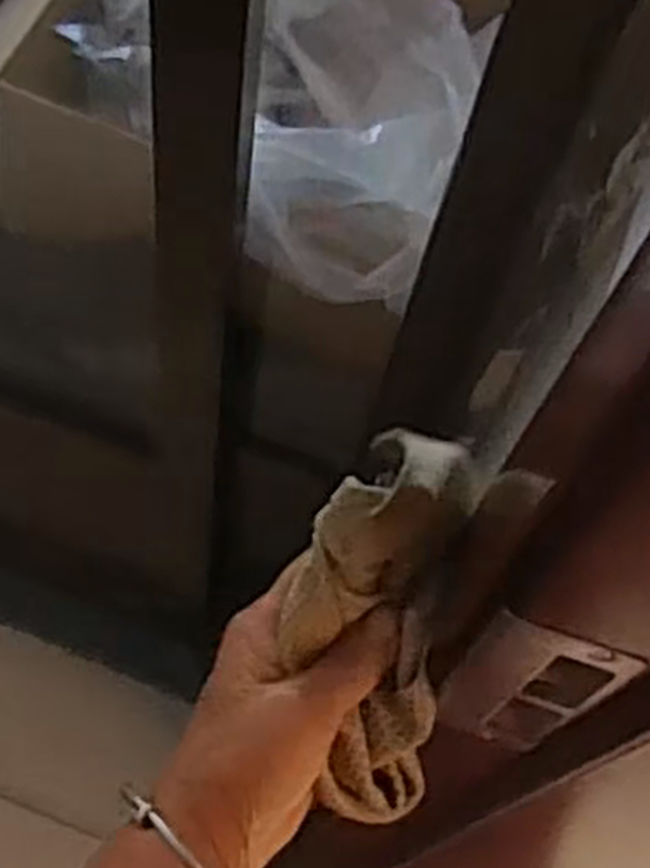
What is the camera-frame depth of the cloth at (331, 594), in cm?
41.3
